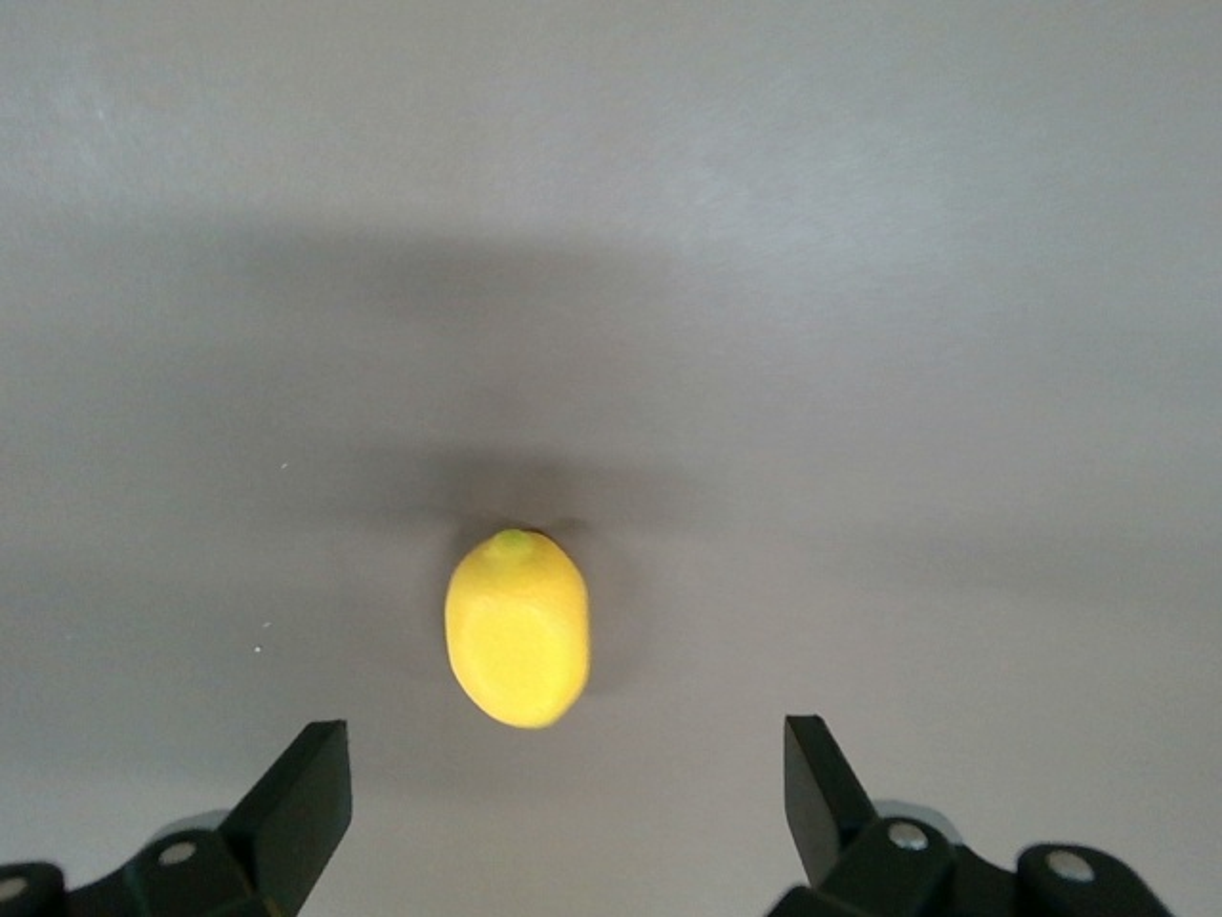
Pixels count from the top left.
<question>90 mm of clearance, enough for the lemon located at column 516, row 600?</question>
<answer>yes</answer>
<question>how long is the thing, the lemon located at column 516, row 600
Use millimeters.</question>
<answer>80</answer>
